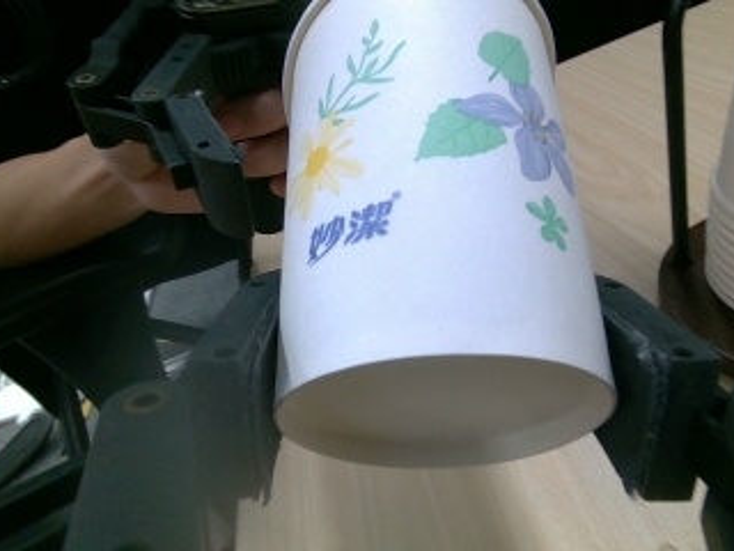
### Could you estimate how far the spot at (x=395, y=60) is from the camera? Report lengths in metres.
Approximately 0.069 metres.

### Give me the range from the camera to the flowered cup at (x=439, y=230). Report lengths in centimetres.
Approximately 5.9 centimetres.

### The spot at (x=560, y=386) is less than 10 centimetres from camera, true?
Yes.

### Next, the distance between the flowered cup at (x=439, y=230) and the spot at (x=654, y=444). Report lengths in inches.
Approximately 1.7 inches.

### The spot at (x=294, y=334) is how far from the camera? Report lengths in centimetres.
Approximately 6.6 centimetres.

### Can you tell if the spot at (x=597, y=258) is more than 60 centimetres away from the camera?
No.

